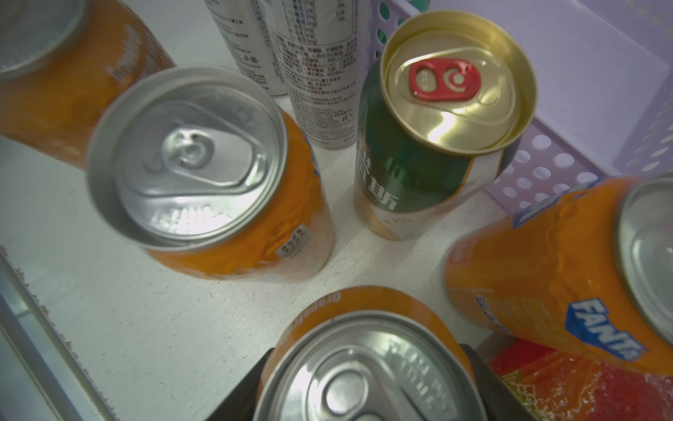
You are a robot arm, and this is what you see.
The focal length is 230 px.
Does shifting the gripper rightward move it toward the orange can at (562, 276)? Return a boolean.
true
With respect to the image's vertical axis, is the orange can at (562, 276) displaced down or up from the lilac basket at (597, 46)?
down
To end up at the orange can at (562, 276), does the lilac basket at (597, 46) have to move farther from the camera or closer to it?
closer
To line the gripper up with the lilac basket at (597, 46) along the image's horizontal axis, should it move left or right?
right
